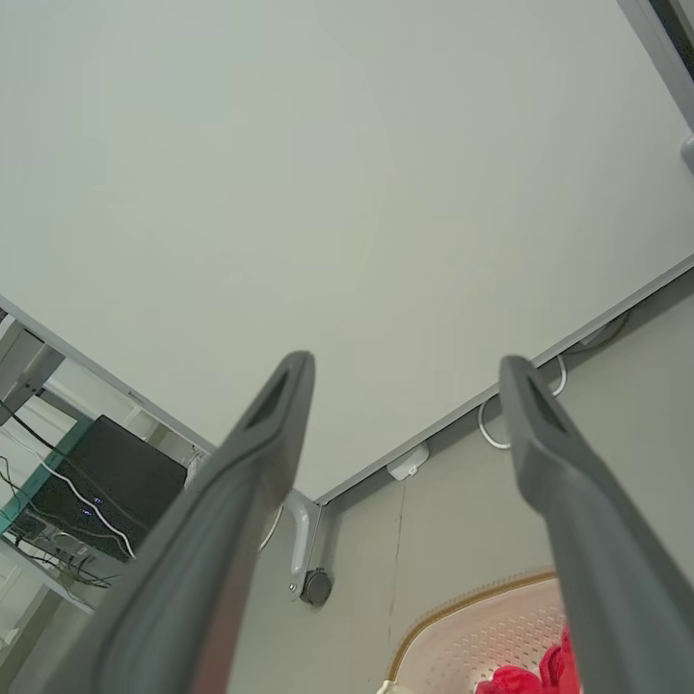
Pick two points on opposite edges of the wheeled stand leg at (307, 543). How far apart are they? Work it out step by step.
Actual size ≈ 21.3 cm
Endpoints: (304, 497), (312, 604)
Size in pixels = √((312 - 304)² + (604 - 497)²) = 107 px
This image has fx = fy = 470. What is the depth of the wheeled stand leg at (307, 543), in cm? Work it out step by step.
Depth = focal length × actual size / size in pixels = 470 × 21.3 / 107 = 93.6 cm
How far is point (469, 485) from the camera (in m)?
0.85
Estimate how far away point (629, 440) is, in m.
0.68
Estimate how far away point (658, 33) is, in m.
0.56
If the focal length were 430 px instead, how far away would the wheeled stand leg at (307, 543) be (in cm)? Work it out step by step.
Depth = focal length × actual size / size in pixels = 430 × 21.3 / 107 = 85.6 cm
